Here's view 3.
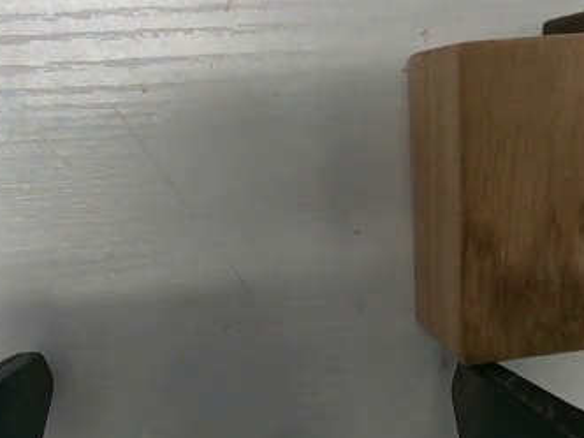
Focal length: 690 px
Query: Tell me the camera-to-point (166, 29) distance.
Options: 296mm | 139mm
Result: 139mm
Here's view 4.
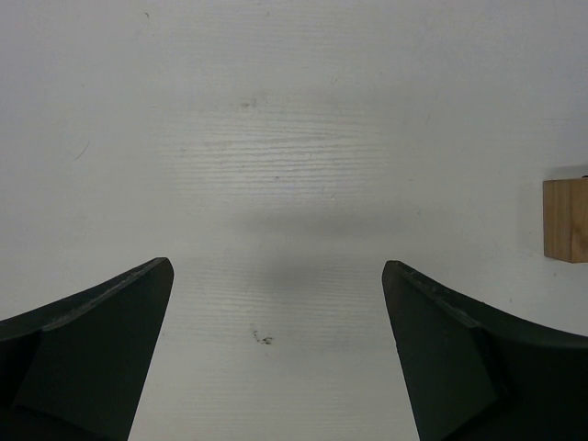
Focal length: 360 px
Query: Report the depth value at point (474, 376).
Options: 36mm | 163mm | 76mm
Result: 76mm
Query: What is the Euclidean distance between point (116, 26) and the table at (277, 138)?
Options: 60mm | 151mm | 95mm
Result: 151mm
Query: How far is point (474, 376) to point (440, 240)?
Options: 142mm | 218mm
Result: 218mm
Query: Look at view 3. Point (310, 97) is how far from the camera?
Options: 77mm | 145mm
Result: 145mm
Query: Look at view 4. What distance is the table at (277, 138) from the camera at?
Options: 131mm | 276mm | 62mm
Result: 276mm
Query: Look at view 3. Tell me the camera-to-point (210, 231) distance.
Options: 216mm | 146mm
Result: 146mm
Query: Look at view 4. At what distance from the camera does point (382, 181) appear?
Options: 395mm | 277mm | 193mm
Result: 277mm
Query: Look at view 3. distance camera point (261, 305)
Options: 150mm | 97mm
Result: 150mm
